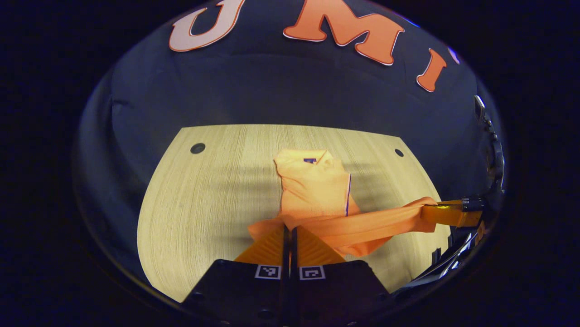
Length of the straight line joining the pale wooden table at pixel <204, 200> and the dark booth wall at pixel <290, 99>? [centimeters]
roughly 42.2 cm
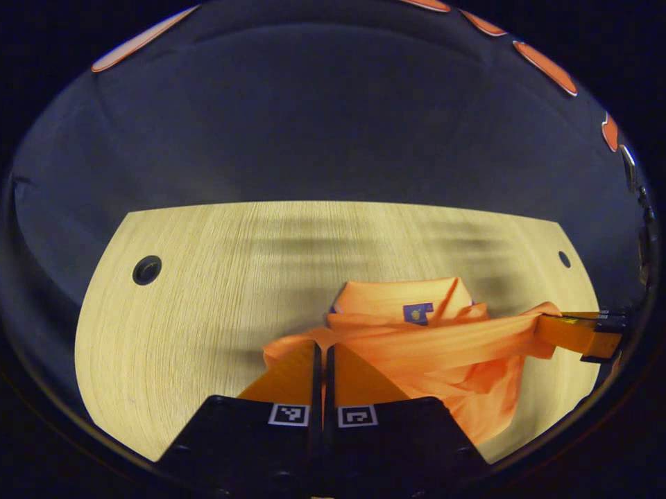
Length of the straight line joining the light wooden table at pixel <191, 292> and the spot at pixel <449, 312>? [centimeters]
roughly 33.4 cm
